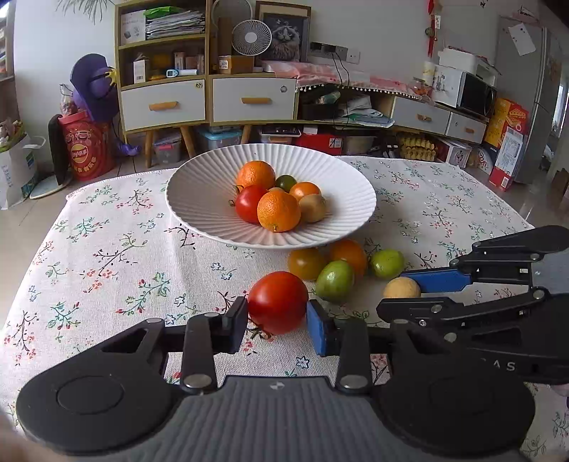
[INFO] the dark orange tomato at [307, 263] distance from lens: 200 mm.
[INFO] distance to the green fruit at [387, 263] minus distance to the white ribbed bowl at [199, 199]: -45 mm.
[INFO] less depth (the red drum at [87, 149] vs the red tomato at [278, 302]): The red tomato.
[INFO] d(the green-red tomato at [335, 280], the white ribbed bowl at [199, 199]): 149 mm.
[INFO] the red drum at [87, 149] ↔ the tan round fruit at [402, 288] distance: 1274 mm.
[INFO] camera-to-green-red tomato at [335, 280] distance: 178 mm.
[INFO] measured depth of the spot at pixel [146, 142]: 992 mm.
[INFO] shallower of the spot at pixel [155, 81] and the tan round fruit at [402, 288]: The tan round fruit at [402, 288].
